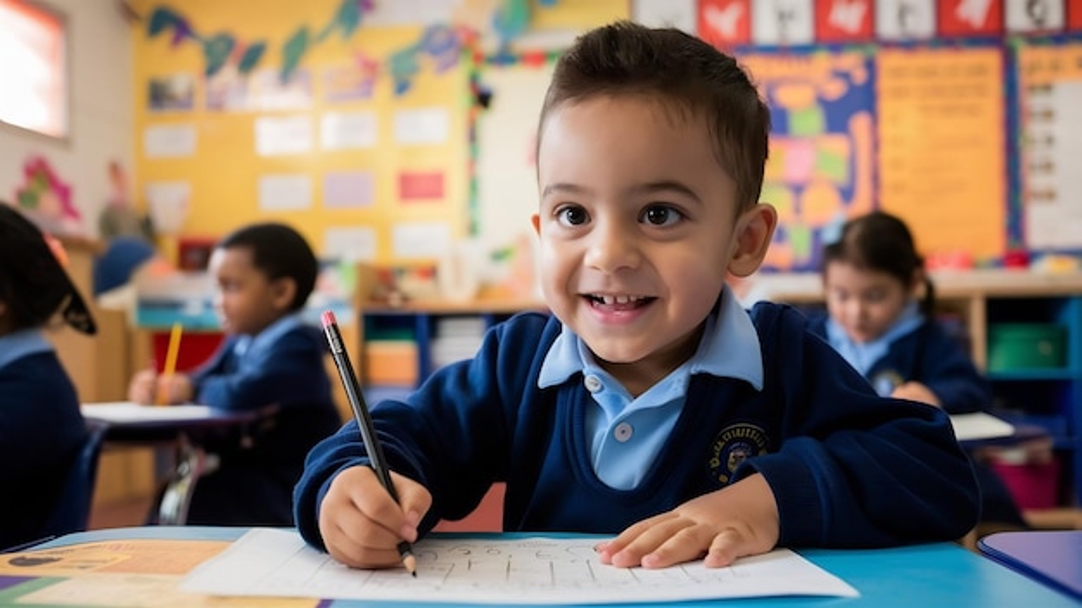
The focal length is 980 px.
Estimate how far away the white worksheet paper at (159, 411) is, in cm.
199.7
